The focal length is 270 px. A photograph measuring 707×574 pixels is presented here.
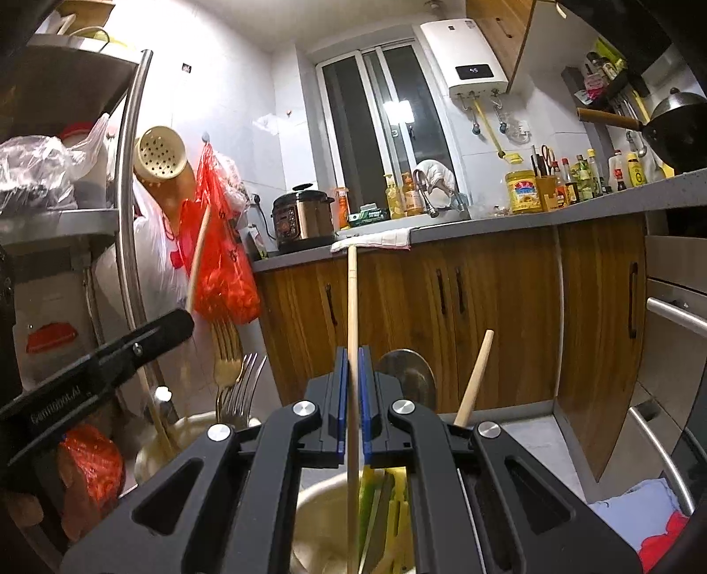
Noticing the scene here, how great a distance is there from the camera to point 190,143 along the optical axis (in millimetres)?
826

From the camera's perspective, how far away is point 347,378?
97mm

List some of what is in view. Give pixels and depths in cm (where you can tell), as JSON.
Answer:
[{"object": "metal spoon", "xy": [407, 371], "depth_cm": 13.4}, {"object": "steel rack post", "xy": [128, 198], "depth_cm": 32.0}, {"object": "cream holder", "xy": [318, 520], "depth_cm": 10.7}, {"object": "wooden handle", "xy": [475, 375]}]

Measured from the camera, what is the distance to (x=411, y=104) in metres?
1.423

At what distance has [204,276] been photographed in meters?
0.772

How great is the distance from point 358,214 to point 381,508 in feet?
5.001

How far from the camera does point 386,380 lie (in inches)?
3.78

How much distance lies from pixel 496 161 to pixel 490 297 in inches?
32.81

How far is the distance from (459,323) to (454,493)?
892mm

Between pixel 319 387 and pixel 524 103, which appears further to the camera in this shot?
pixel 524 103

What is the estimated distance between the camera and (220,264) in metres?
0.822

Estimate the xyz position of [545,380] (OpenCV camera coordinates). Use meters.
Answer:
(0.725, 0.337, 0.778)

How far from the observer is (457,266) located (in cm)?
83.6

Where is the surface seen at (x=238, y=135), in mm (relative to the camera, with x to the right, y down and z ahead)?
(-550, -759, 1104)

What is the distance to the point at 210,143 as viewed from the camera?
3.043 ft

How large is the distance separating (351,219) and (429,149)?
0.659 meters

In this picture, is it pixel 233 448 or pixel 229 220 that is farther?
pixel 229 220

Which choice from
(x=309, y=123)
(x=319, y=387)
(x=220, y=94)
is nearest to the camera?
(x=319, y=387)
